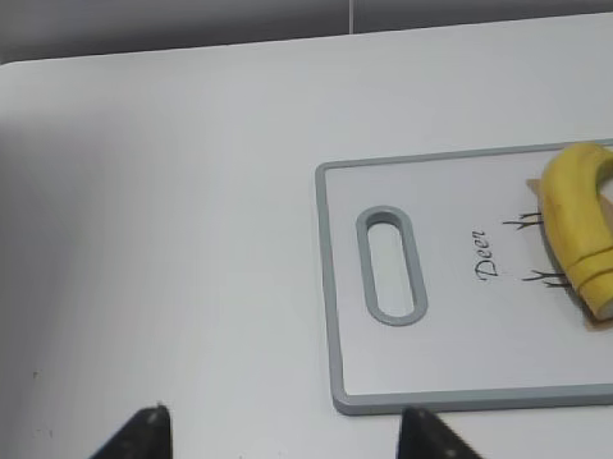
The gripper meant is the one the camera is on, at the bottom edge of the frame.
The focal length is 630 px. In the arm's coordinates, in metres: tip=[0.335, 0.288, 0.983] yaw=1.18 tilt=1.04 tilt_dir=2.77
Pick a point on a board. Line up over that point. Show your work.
Board: pixel (421, 371)
Going straight down, the gripper lands: below the picture
Offset right in the picture: about 0.082 m
Offset up in the picture: about 0.154 m
Picture right, in the arm's axes = (cos(yaw), sin(yaw)) = (cos(1.18), sin(1.18)) = (0.381, 0.925)
Picture up, in the arm's axes = (-sin(yaw), cos(yaw)) = (-0.925, 0.381)
Move = offset right * picture right + offset up * picture up = 0.082 * (0.381, 0.925) + 0.154 * (-0.925, 0.381) = (-0.111, 0.135) m
New position = tip + move = (0.335, 0.288) + (-0.111, 0.135) = (0.224, 0.423) m
Distance to move = sqrt((-0.111)^2 + 0.135^2) = 0.175 m
Lined up before moving (within 0.02 m)? 0.175 >= 0.02, so no
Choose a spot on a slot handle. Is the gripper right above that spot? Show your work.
Slot handle: pixel (390, 266)
Going straight down, the gripper lands: below the picture
Offset right in the picture: about 0.072 m
Offset up in the picture: about 0.242 m
Picture right, in the arm's axes = (cos(yaw), sin(yaw)) = (cos(1.18), sin(1.18)) = (0.381, 0.925)
Picture up, in the arm's axes = (-sin(yaw), cos(yaw)) = (-0.925, 0.381)
Move = offset right * picture right + offset up * picture up = 0.072 * (0.381, 0.925) + 0.242 * (-0.925, 0.381) = (-0.196, 0.159) m
New position = tip + move = (0.335, 0.288) + (-0.196, 0.159) = (0.139, 0.447) m
Distance to move = sqrt((-0.196)^2 + 0.159^2) = 0.252 m
Lined up (within 0.02 m)? 0.252 >= 0.02, so no
